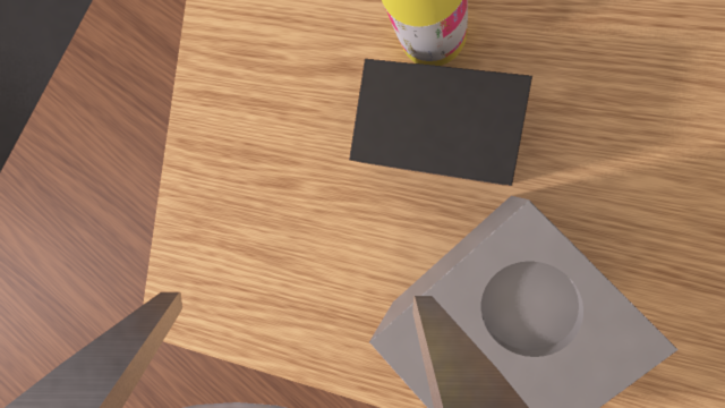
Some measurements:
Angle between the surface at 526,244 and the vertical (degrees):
90°
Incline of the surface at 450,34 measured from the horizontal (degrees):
90°
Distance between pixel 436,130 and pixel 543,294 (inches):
4.0 inches
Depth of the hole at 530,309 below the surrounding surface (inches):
0.3 inches
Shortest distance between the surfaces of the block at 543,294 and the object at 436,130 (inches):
0.3 inches
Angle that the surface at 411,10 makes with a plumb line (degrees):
17°
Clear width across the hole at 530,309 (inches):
1.8 inches
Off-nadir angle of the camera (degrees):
13°
